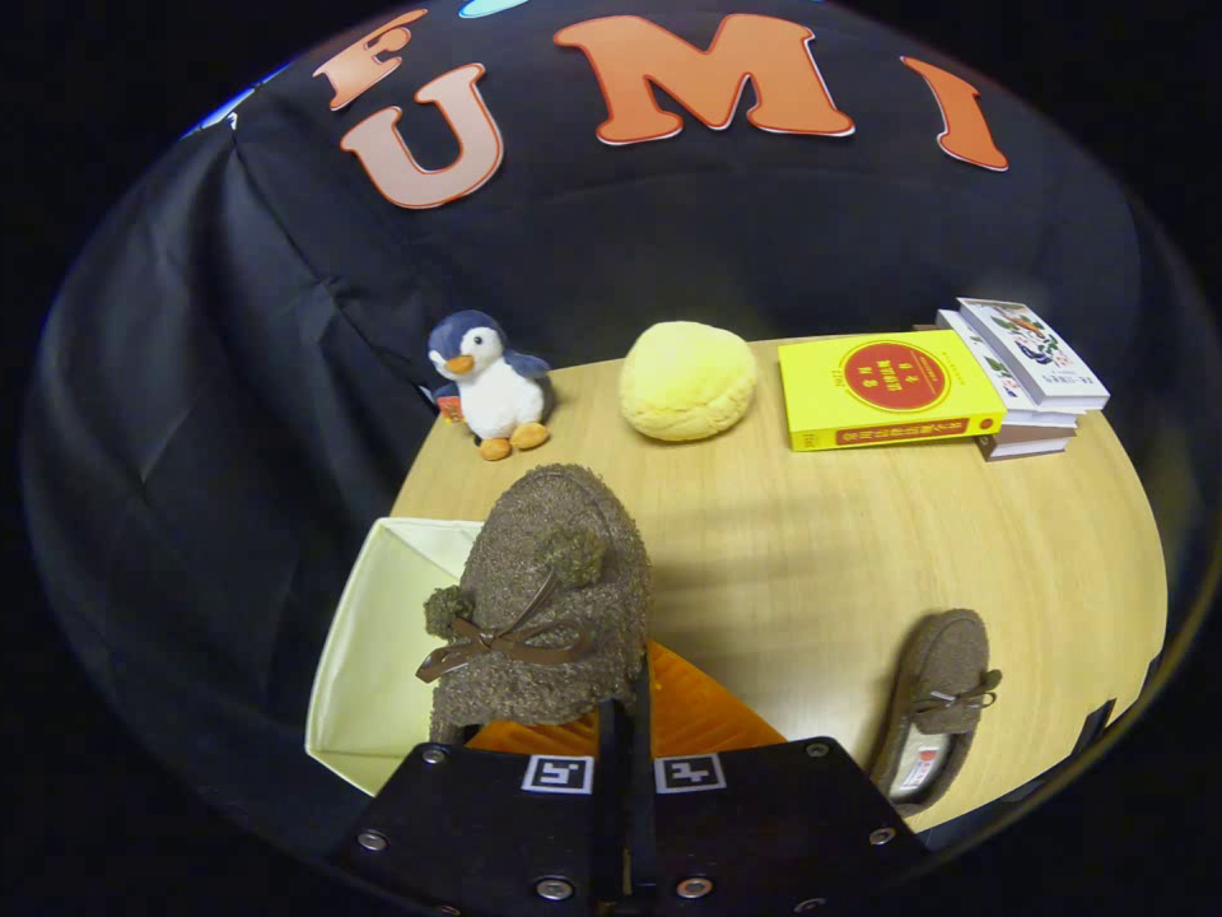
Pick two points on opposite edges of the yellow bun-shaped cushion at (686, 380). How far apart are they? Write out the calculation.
True size ≈ 15.3 cm
Endpoints: (620, 380), (755, 380)
Apparent size = 755 - 620 = 135 px
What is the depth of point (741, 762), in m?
0.061
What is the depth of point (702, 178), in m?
0.421
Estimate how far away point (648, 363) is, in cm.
45.1
